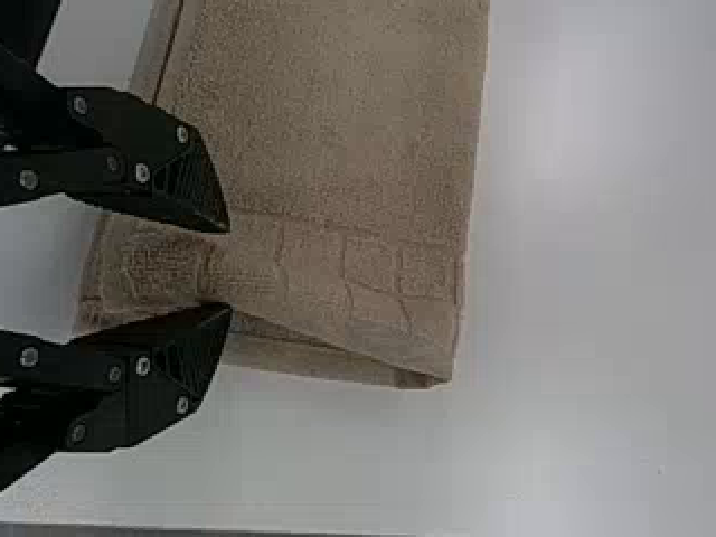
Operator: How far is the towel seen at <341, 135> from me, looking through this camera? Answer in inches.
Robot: 9.5 inches.
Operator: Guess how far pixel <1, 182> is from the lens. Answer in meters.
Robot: 0.109 meters.
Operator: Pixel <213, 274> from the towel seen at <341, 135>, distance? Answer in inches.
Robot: 3.6 inches.
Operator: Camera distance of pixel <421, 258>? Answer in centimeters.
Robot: 24.2 centimeters.
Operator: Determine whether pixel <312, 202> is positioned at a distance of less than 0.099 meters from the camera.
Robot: No.
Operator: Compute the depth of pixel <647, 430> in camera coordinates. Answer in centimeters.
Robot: 28.7 centimeters.
